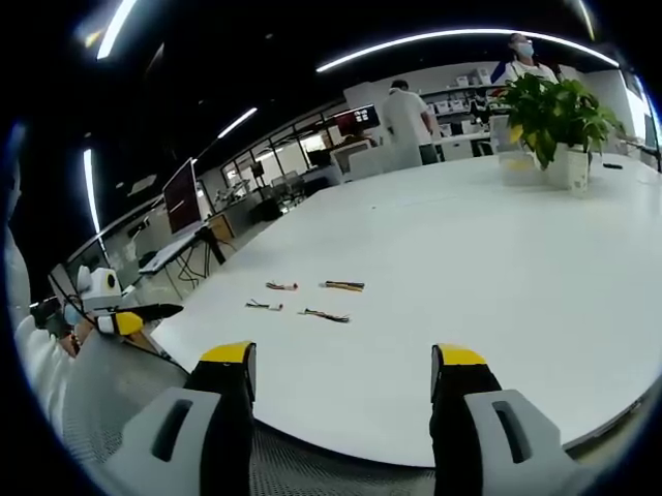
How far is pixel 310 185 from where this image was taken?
14.882 ft

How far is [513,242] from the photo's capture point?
0.890 feet

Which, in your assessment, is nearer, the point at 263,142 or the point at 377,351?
the point at 377,351

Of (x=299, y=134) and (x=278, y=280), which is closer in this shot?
(x=278, y=280)

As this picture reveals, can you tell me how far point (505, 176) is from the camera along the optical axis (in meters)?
0.494

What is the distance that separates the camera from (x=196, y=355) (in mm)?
291

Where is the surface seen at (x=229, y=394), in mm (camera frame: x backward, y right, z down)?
(-61, -41, 53)

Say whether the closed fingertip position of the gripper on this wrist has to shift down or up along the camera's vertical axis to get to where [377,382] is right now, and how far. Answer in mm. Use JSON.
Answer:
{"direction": "down", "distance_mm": 71}

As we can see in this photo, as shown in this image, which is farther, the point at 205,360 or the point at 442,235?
the point at 442,235

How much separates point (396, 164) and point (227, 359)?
1258 millimetres

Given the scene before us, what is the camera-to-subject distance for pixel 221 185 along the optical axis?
220.33 inches

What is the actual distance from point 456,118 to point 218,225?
6.183 m

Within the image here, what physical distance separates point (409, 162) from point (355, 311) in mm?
1066

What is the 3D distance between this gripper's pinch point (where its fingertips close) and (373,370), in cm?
9.7

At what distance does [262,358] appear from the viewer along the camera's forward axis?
0.843 ft

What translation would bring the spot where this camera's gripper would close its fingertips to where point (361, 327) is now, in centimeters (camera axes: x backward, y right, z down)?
(-13.0, 1.6, 3.8)

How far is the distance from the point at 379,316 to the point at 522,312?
0.583 feet

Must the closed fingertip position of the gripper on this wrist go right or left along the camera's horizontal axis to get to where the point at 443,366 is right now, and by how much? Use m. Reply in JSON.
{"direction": "right", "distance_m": 0.035}

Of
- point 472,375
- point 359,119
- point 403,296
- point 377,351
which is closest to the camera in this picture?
point 472,375

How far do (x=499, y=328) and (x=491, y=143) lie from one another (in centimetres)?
281.5

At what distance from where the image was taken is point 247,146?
5.243 meters

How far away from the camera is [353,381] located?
0.191m

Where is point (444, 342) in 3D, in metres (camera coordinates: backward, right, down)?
(-0.192, 0.107, 0.093)

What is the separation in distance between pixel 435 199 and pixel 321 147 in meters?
5.536

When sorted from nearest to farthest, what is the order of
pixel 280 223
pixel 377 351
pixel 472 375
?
1. pixel 472 375
2. pixel 377 351
3. pixel 280 223

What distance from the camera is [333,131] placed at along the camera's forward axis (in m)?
5.148

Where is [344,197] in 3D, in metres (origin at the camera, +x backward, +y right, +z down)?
(-0.909, 0.024, -0.227)
